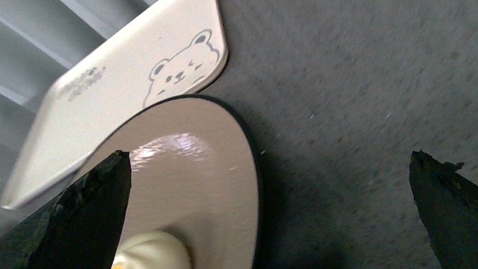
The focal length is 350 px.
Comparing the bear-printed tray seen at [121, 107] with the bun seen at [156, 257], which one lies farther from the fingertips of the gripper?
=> bear-printed tray
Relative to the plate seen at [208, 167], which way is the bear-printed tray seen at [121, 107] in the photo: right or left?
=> left
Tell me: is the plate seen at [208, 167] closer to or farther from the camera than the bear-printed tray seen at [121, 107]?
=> closer
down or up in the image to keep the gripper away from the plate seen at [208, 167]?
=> up
